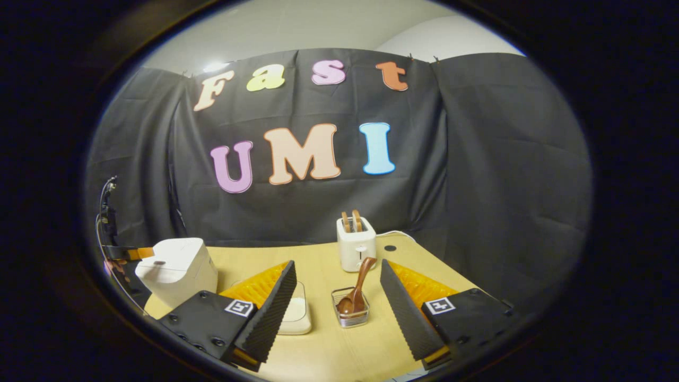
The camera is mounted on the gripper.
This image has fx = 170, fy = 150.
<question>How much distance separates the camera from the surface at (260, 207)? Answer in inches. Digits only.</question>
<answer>32.5</answer>
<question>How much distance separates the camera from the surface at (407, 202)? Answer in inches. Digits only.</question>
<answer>34.3</answer>
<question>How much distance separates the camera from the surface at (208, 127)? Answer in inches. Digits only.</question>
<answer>27.5</answer>
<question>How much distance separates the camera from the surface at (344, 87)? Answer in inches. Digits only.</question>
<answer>30.5</answer>
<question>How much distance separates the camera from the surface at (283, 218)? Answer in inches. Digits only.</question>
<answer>33.5</answer>
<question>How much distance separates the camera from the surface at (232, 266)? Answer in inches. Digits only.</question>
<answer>21.9</answer>
